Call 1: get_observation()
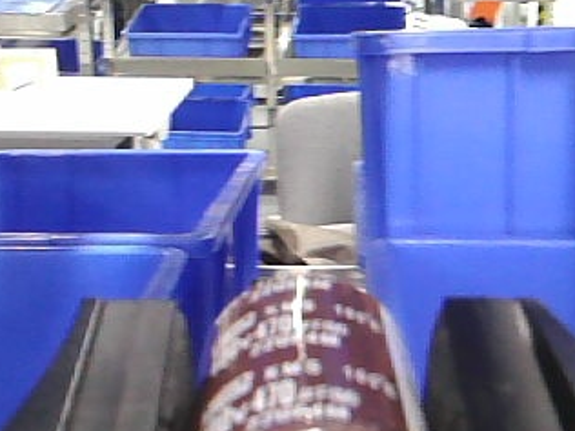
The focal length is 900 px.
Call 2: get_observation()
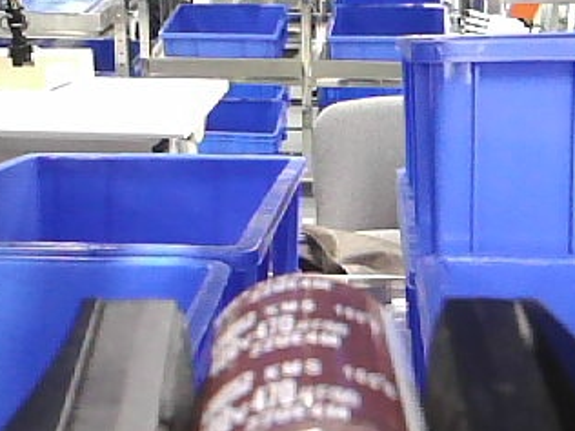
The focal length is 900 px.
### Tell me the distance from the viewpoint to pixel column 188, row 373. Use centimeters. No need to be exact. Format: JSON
{"answer_cm": 11}

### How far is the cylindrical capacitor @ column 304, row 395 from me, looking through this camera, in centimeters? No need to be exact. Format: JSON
{"answer_cm": 10}

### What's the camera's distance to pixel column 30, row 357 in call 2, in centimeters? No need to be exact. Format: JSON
{"answer_cm": 62}

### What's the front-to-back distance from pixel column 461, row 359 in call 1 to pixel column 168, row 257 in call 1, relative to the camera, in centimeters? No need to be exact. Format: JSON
{"answer_cm": 52}

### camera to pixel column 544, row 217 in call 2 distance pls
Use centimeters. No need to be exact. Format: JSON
{"answer_cm": 59}

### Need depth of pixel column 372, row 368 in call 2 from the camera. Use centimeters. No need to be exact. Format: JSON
{"answer_cm": 11}

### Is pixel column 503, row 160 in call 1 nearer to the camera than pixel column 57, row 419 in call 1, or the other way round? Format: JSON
{"answer": "pixel column 57, row 419 in call 1"}

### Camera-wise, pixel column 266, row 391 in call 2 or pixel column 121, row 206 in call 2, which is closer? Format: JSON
{"answer": "pixel column 266, row 391 in call 2"}

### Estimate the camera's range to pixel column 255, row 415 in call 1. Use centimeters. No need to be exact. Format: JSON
{"answer_cm": 10}

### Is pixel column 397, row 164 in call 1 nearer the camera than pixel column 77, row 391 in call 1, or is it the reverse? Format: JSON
{"answer": "pixel column 77, row 391 in call 1"}

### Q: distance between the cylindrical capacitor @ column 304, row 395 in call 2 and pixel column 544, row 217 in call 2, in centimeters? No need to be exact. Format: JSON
{"answer_cm": 52}

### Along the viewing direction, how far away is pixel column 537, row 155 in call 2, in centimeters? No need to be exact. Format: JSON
{"answer_cm": 59}

